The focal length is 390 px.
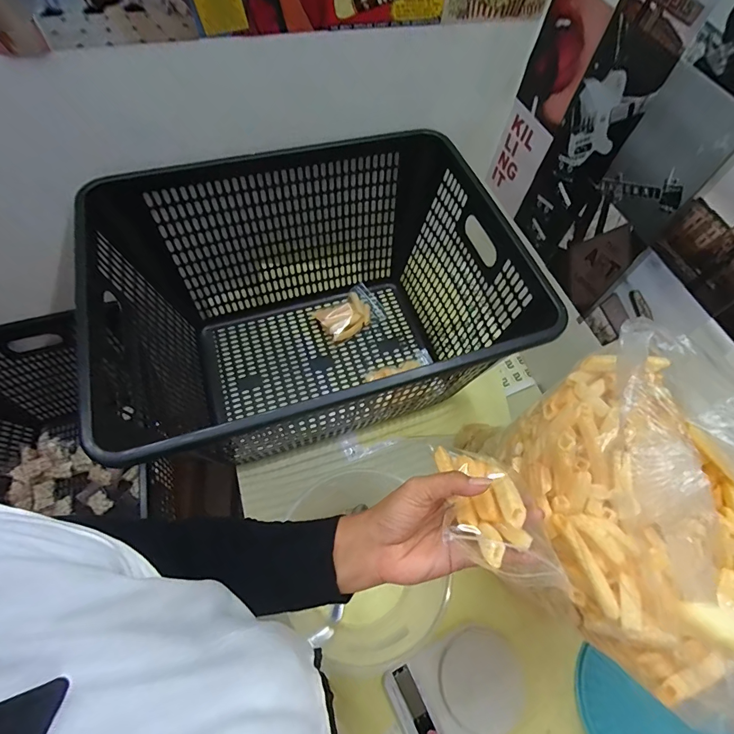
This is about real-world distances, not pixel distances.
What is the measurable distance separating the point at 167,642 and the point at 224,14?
0.68 meters

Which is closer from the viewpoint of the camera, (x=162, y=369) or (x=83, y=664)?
(x=83, y=664)

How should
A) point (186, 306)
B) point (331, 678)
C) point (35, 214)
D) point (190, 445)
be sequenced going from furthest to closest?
1. point (186, 306)
2. point (35, 214)
3. point (331, 678)
4. point (190, 445)

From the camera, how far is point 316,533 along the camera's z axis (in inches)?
14.52

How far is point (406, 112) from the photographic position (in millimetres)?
665

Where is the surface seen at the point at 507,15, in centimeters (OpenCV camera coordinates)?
(20.0, -50.1, 55.7)

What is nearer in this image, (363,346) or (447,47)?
(447,47)

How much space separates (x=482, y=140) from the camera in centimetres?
72.9

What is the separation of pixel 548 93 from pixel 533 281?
0.31 meters

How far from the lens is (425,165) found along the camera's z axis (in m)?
0.67

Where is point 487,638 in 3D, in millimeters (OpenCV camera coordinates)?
(172, 388, 558)

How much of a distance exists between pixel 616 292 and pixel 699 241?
0.421 feet

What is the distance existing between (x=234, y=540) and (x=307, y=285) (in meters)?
0.58

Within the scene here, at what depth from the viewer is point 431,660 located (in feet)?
1.82

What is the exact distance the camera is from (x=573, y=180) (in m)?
0.60

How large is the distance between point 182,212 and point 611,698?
3.178 ft

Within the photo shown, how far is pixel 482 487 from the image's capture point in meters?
0.31

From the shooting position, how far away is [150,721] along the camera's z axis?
0.611 ft

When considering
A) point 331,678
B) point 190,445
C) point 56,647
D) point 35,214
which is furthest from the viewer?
point 35,214

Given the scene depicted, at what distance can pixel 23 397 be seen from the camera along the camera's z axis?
86.0 centimetres

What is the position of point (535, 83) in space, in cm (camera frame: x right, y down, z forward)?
(26.4, -44.3, 61.2)

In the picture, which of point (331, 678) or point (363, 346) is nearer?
point (331, 678)

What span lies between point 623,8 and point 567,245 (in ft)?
0.95
